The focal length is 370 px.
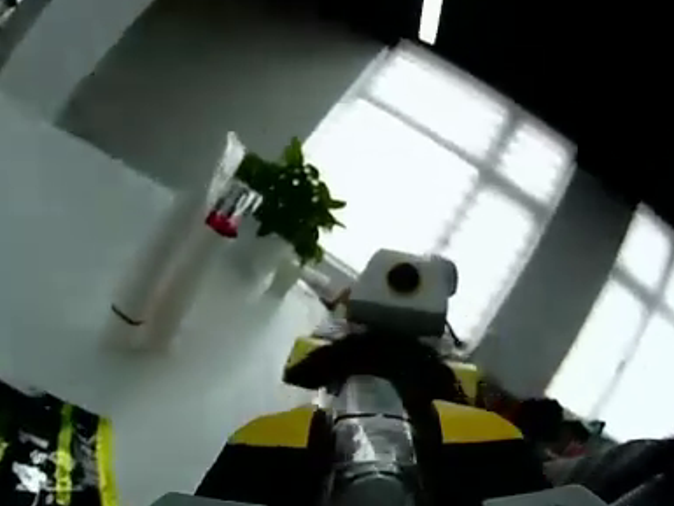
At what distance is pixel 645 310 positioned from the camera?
85.26 inches

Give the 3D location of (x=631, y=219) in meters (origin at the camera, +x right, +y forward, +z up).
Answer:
(2.379, 2.327, 0.246)

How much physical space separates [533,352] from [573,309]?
0.453 m

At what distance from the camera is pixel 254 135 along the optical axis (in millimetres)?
2693

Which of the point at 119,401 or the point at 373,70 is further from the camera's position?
the point at 373,70

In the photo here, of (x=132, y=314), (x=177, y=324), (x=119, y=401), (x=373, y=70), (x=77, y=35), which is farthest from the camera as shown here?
(x=373, y=70)

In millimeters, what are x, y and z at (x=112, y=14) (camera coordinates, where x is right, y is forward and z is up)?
(-1729, 1982, 1734)

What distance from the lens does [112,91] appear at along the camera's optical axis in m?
2.925

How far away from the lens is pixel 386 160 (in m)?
2.634

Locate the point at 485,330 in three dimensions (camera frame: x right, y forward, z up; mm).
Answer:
(1012, 2376, -538)

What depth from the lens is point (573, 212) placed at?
2.425m

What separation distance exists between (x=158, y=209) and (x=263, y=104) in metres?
2.133

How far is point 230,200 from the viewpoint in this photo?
32.3 cm

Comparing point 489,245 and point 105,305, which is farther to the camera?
point 489,245

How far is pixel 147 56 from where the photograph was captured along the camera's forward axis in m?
2.944

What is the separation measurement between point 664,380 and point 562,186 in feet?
6.193

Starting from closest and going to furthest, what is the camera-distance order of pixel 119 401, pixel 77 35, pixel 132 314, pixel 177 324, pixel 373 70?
pixel 119 401 → pixel 132 314 → pixel 177 324 → pixel 77 35 → pixel 373 70

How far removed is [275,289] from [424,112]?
2183 millimetres

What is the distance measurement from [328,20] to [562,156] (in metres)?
2.298

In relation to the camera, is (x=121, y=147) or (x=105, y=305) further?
(x=121, y=147)

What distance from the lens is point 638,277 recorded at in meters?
2.225

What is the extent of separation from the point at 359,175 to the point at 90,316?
97.72 inches

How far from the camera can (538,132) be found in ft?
8.331
